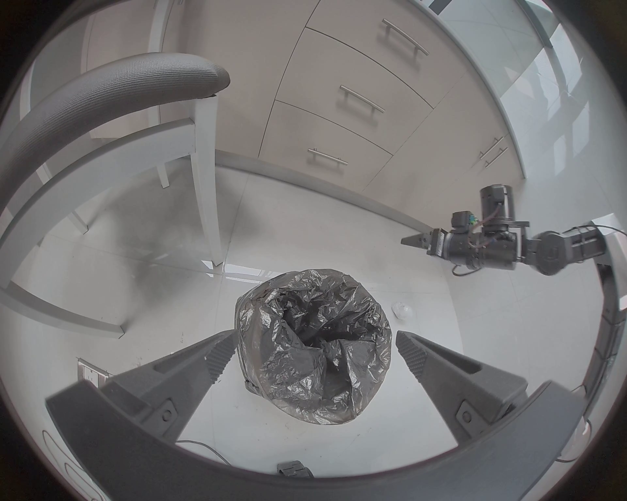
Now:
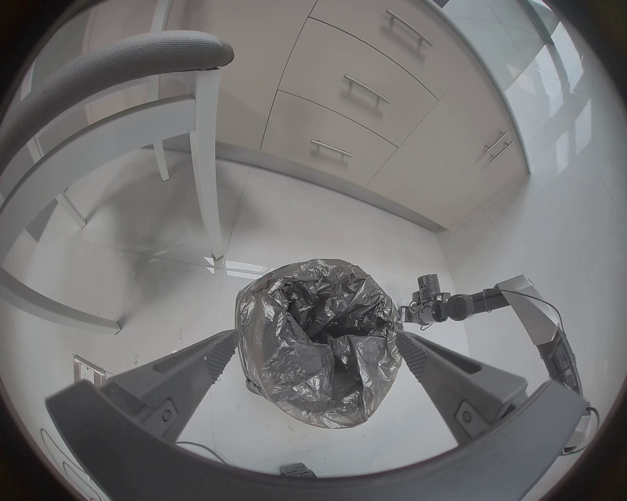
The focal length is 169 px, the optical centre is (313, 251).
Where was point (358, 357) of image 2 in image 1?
[347, 360]
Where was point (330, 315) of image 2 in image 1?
[323, 321]
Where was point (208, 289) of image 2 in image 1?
[209, 294]
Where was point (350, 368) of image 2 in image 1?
[341, 370]
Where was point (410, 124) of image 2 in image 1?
[405, 132]
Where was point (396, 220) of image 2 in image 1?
[392, 225]
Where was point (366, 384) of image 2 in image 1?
[355, 384]
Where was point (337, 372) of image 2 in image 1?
[329, 373]
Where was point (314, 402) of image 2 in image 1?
[306, 400]
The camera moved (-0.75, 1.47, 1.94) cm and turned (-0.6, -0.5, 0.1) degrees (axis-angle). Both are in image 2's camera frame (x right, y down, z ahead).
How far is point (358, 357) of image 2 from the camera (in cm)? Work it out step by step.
Same point in image 1: (347, 360)
Lens distortion: too large to triangulate
Depth ≈ 21.1 cm
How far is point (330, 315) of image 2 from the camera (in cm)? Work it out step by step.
Same point in image 1: (323, 321)
Lens distortion: small
With the camera's turn undone = (323, 321) rotated by (0.6, 0.5, -0.1) degrees = (325, 319)
Disparity in x = 325 − 330 = -5 px, too small to triangulate
Depth ≈ 26.3 cm
